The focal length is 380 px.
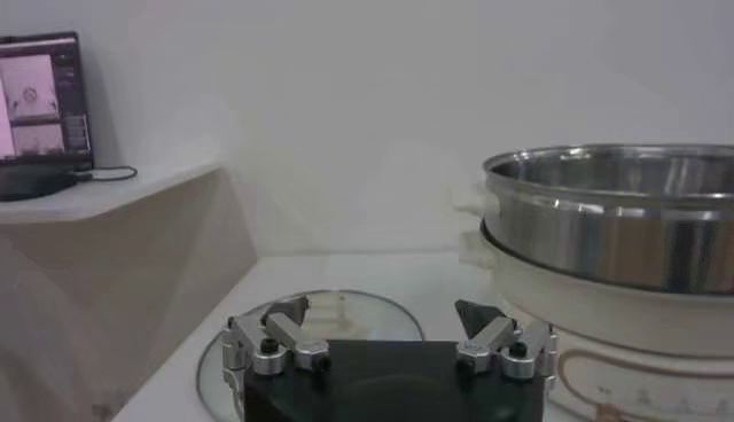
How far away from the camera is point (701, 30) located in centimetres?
59.5

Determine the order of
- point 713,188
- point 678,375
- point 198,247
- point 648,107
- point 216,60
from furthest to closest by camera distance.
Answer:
point 198,247, point 216,60, point 648,107, point 713,188, point 678,375

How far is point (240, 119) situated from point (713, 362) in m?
0.755

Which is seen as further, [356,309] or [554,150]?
[356,309]

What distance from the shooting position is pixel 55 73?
0.721 m

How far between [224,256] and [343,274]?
30.3cm

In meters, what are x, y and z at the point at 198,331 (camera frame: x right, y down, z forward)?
(-0.249, 0.174, 0.549)

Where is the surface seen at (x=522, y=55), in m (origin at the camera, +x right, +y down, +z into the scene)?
(0.269, -0.275, 0.657)

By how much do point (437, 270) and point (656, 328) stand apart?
1.286 ft

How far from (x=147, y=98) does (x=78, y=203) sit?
14.86 inches

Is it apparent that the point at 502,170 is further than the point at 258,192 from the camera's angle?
No

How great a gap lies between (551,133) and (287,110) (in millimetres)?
496

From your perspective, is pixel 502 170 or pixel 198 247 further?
pixel 198 247

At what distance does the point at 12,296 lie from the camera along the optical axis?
920mm

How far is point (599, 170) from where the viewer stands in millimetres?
491

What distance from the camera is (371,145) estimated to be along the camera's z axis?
73.1 cm

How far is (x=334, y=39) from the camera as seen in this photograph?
2.261ft

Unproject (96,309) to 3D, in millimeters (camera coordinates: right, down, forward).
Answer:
(-653, 231, 897)

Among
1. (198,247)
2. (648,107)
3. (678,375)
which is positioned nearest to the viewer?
(678,375)

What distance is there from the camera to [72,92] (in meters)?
0.723

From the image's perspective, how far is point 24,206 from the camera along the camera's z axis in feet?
1.523

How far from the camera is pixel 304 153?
750 mm

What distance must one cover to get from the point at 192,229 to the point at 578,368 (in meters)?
0.754
